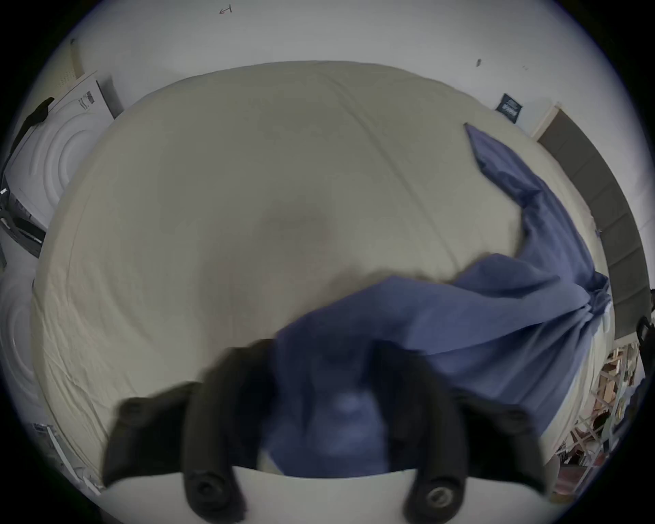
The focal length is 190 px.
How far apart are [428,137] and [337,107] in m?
0.138

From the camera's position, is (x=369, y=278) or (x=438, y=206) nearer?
(x=369, y=278)

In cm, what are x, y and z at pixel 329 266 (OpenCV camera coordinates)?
(0.1, 0.3, 13.3)

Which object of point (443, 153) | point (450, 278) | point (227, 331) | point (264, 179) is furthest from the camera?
point (443, 153)

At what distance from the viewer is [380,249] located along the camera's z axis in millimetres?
140

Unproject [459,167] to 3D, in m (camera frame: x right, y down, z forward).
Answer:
(0.168, -0.122, 0.192)

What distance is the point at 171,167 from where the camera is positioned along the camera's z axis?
165 mm

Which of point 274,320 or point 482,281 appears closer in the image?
point 274,320

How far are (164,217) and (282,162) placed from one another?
0.421 ft

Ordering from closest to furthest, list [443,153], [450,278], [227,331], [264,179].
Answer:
1. [227,331]
2. [450,278]
3. [264,179]
4. [443,153]

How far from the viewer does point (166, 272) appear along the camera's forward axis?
4.81 inches

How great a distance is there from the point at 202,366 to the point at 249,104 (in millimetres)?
347

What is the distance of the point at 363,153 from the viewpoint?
0.180m

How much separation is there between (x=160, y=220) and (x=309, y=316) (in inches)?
6.69

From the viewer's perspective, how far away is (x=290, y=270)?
0.130 meters

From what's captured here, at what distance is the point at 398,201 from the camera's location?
0.518ft

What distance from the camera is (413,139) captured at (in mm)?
203

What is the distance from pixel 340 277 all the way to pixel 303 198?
73 mm

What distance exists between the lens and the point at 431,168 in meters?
0.182

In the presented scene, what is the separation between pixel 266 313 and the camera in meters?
0.119

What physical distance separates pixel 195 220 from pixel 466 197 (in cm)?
27.3

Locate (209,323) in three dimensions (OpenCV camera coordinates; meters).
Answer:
(-0.081, 0.042, 0.113)

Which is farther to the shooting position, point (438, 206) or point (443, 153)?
point (443, 153)
